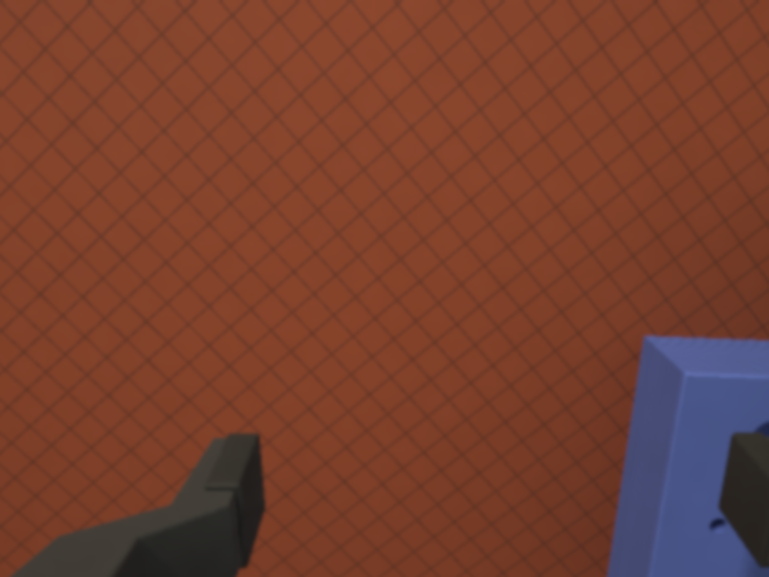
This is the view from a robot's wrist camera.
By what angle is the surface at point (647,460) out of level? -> about 90°
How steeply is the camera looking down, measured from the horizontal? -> about 76°
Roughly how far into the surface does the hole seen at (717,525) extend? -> about 0.4 centimeters
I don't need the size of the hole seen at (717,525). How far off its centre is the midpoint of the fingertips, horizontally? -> about 7.1 centimeters
